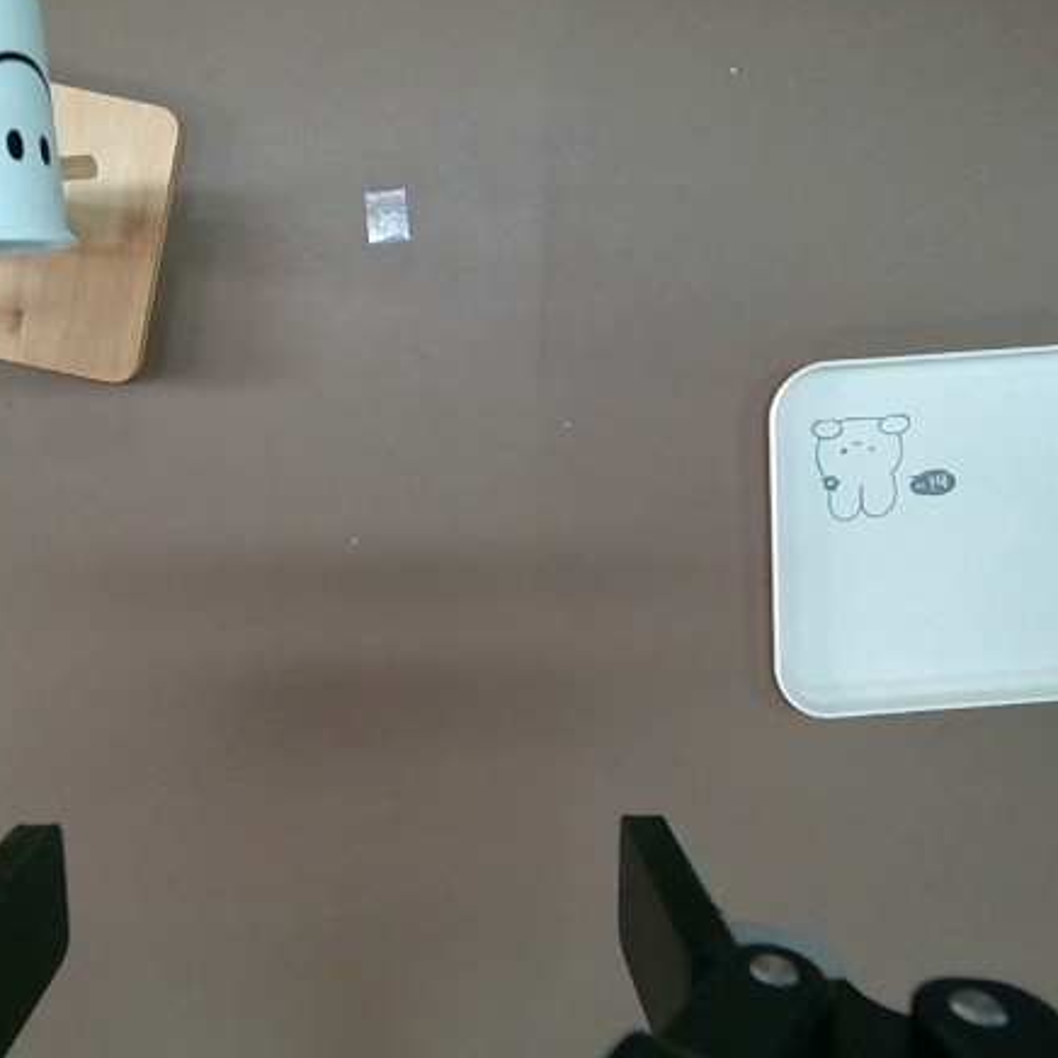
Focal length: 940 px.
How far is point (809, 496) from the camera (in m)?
0.57
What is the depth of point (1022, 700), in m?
0.59
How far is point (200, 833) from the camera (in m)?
0.60
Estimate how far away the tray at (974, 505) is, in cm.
59.3
